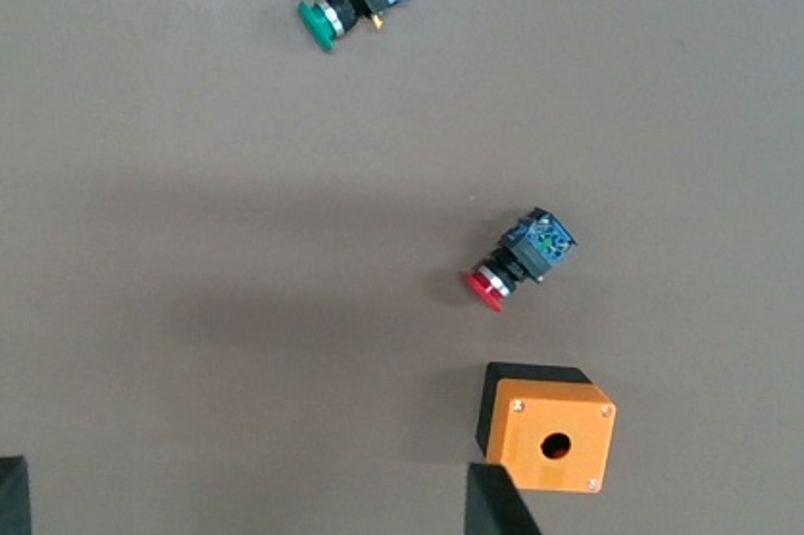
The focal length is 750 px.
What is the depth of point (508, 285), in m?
0.54
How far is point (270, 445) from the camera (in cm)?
59.1
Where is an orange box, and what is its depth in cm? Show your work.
Location: (543, 420)
Edges: (480, 422), (610, 433)
Span in the image = sqrt((610 - 480)^2 + (433 - 422)^2) = 130 px
Real span: about 9.3 cm
Distance from the camera = focal length * real span / span in the image = 750 * 9.3 / 130 = 53.7 cm
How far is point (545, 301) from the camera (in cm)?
57.1
